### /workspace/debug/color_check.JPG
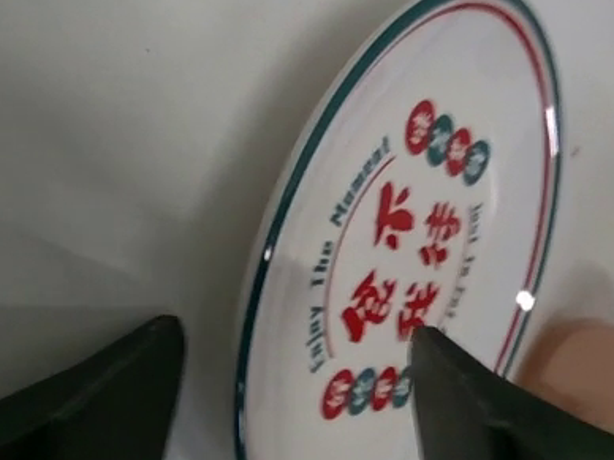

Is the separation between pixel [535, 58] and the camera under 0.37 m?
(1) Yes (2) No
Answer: 1
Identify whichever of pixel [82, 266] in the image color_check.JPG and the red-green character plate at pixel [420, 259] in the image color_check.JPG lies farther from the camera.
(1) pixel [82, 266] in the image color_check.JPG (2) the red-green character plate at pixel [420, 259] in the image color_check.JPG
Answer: 2
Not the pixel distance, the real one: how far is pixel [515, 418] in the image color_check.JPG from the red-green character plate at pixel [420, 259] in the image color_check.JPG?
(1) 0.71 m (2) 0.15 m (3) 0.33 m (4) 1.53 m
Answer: 2
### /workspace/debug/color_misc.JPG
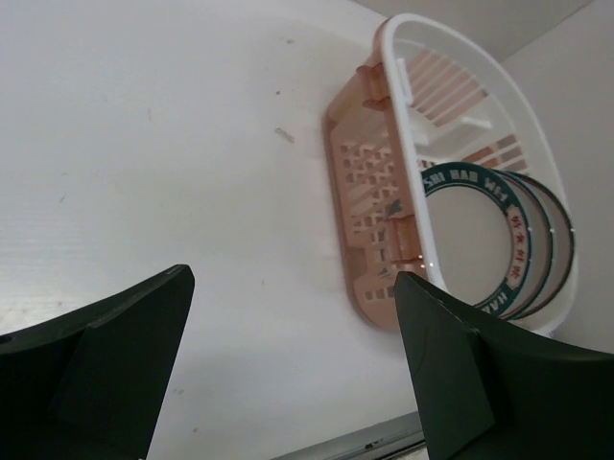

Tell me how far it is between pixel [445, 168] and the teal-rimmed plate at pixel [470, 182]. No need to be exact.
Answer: 0.04 m
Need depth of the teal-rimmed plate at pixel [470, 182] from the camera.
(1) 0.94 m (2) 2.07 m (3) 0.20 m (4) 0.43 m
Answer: 4
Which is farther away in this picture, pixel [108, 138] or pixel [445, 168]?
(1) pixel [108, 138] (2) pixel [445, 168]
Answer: 2
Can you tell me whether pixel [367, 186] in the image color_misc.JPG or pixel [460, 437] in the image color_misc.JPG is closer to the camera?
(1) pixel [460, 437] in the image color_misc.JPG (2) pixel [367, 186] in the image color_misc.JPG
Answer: 1
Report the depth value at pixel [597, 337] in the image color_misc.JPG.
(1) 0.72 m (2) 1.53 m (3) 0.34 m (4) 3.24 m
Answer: 1
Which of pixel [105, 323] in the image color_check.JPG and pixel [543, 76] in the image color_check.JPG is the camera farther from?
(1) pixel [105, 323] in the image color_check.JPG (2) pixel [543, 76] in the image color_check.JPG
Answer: 2
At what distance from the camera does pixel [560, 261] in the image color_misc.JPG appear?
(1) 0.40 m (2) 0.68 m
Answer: 1
